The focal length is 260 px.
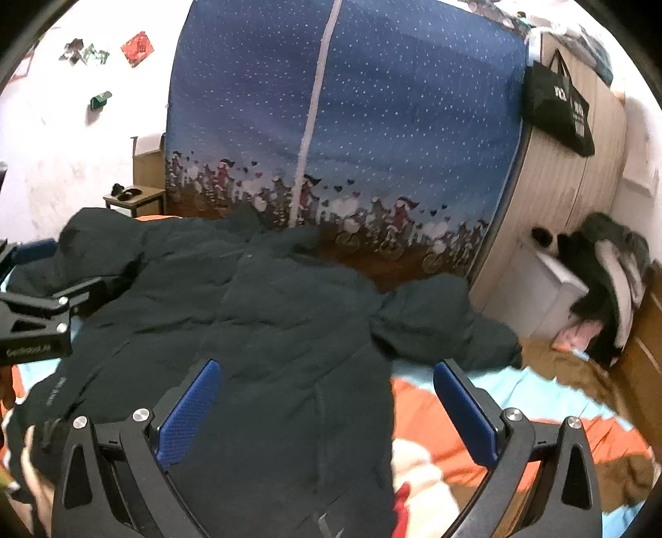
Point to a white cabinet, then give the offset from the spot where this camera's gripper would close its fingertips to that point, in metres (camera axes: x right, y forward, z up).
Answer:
(543, 289), offset (0.778, 0.538, 0.022)

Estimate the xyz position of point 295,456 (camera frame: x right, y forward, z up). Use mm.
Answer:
(-33, 217, -176)

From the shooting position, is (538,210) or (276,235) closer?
(276,235)

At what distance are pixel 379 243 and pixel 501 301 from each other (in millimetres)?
631

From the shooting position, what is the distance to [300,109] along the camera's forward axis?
756 millimetres

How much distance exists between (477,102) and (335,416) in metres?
1.069

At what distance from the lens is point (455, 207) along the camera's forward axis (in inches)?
34.10

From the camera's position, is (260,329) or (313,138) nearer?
(260,329)

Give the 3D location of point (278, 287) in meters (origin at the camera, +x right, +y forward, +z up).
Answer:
(-0.089, 0.454, -0.003)

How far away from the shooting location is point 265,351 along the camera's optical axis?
34.3 centimetres

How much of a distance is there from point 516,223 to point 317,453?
45.75 inches

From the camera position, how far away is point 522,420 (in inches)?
2.23

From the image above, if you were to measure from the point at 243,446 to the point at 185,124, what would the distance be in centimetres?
124.8

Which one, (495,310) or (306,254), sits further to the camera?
(495,310)

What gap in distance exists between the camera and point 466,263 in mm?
1007

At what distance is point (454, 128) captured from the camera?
704 mm

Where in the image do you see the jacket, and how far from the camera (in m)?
(256, 330), 0.373 m

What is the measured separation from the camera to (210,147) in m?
0.882

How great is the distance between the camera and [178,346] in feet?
1.025
